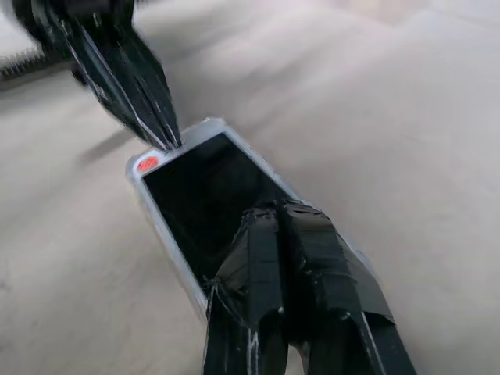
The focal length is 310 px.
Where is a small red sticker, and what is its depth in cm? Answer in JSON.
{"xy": [150, 162], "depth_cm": 16.1}
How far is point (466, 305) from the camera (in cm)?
10.0
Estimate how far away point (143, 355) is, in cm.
10.9
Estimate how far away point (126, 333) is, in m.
0.11
